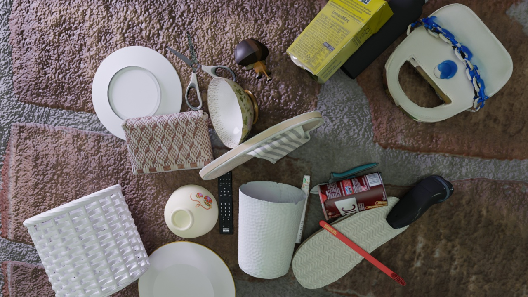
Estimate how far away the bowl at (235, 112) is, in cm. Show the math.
Edges: (232, 80), (232, 148)
Real size across the view: about 13.6 cm
Size in pixels = 148 - 80 = 68 px
Focal length: about 380 px
Depth = focal length * real size / size in pixels = 380 * 13.6 / 68 = 76.0 cm
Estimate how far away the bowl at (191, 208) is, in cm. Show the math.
Edges: (164, 211), (218, 211)
Real size across the view: about 11.6 cm
Size in pixels = 218 - 164 = 54 px
Depth = focal length * real size / size in pixels = 380 * 11.6 / 54 = 81.6 cm
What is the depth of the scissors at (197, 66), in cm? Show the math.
Edges: (186, 32), (197, 110)
Real size across the view: about 16.6 cm
Size in pixels = sqrt((197 - 186)^2 + (110 - 32)^2) = 79 px
Depth = focal length * real size / size in pixels = 380 * 16.6 / 79 = 79.8 cm
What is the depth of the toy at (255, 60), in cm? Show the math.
Edges: (257, 40), (257, 79)
Real size across the view: about 7.9 cm
Size in pixels = 79 - 40 = 39 px
Depth = focal length * real size / size in pixels = 380 * 7.9 / 39 = 77.0 cm
